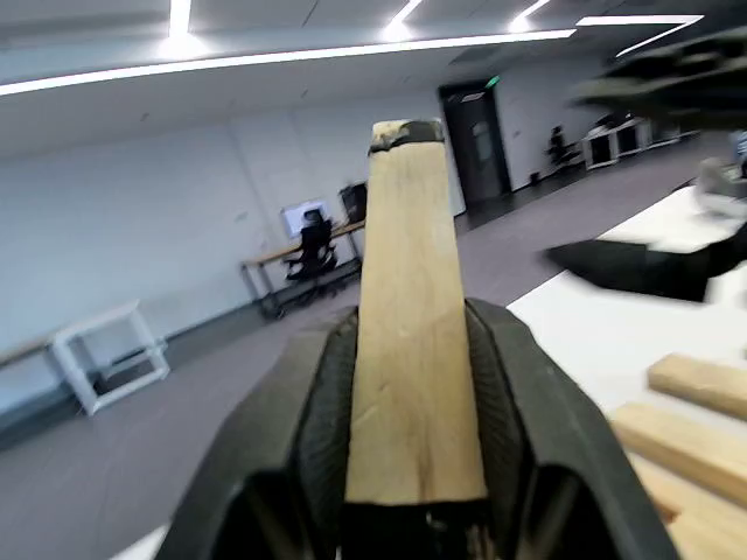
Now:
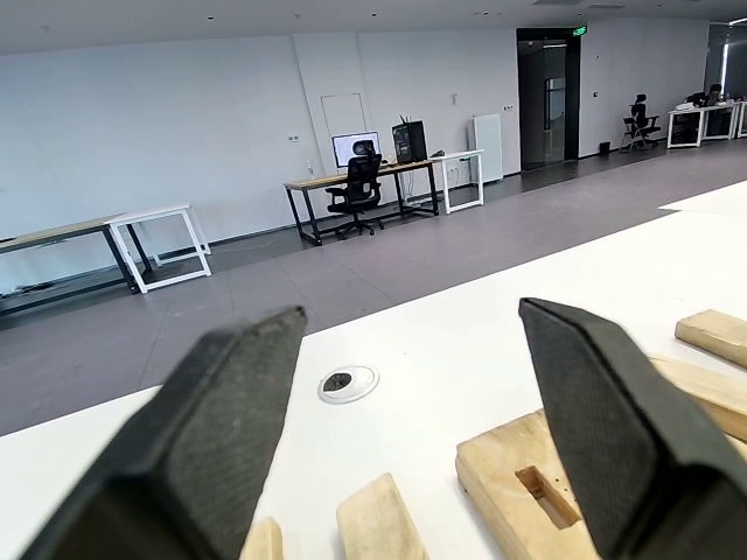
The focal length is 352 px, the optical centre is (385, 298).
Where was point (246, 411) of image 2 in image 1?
on the gripper
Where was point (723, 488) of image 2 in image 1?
on the gripper
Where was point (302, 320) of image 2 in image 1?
on the gripper
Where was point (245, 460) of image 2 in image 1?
on the gripper
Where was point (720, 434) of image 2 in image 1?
on the gripper
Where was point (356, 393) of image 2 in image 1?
hidden
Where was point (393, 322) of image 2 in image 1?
hidden
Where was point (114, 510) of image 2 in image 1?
on the gripper
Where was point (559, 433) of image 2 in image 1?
on the gripper
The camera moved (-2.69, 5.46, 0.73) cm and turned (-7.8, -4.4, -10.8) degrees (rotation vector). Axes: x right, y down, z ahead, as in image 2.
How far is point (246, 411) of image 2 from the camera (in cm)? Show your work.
In image 1: it moves with the camera, so can't triangulate
Depth by eye: about 6.8 cm
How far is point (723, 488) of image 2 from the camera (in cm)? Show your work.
In image 1: it moves with the camera, so can't triangulate
Depth by eye: about 4.6 cm
